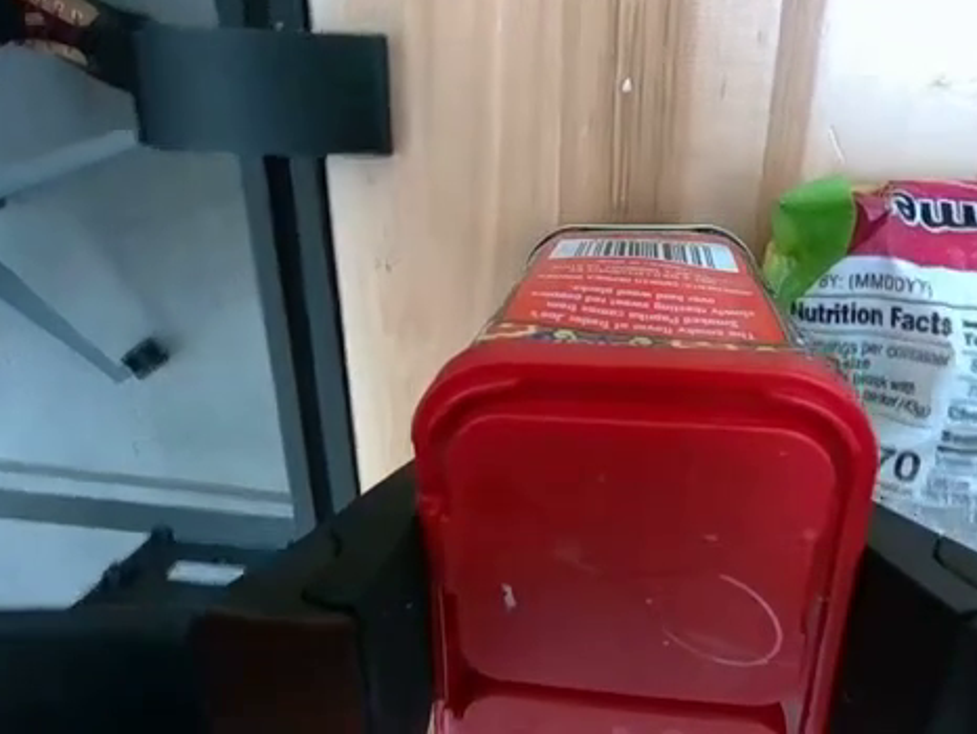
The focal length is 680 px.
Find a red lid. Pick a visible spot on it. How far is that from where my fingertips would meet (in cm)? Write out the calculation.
Where the fingertips would meet: pixel (612, 476), depth ≈ 10.9 cm
Red lid: pixel (644, 475), depth ≈ 6.8 cm
Forward = object depth - fingertip depth = 6.8 - 10.9 = -4.1 cm
Right of the fingertips ≈ -0.1 cm
Down from the fingertips ≈ -0.7 cm
Straight-line distance = √(forward² + right² + down²) = √((-4.1)² + (-0.1)² + (-0.7)²) = 4.2 cm
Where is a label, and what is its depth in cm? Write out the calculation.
Location: (625, 290)
Edge pixels: (516, 289), (764, 289)
Span in the image = 764 - 516 = 248 px
Actual span ≈ 3.5 cm
Distance from the camera = focal length × actual span / span in the image = 680 × 3.5 / 248 = 9.6 cm
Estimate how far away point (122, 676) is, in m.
0.035
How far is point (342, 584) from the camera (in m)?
0.062
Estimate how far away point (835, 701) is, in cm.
7.7
